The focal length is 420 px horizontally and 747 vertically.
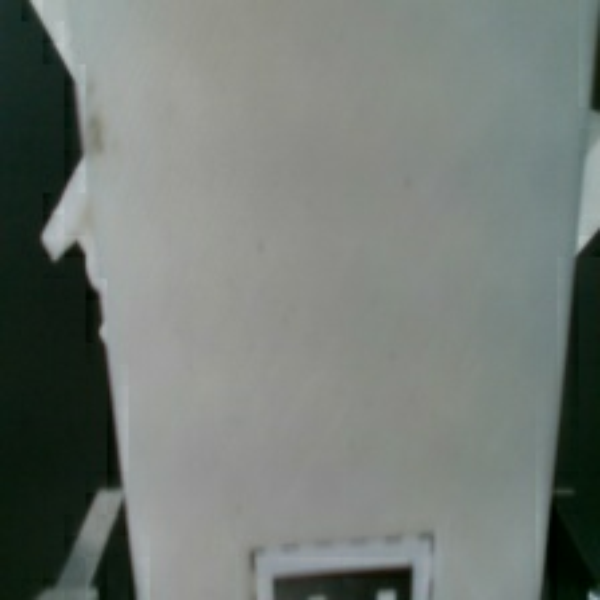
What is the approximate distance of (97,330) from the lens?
0.236 m

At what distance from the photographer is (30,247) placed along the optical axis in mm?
229

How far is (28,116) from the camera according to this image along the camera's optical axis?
0.705 ft

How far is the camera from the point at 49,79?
0.689 feet

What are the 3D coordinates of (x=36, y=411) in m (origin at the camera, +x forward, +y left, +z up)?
(0.247, 0.156, -0.038)

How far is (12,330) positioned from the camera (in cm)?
24.0

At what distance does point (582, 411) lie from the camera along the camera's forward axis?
238mm

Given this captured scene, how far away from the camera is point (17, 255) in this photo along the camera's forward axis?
0.231m

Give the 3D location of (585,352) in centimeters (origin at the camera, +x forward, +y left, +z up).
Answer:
(23.1, -15.3, -1.7)

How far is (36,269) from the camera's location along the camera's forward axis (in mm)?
231

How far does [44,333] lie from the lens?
0.238 meters
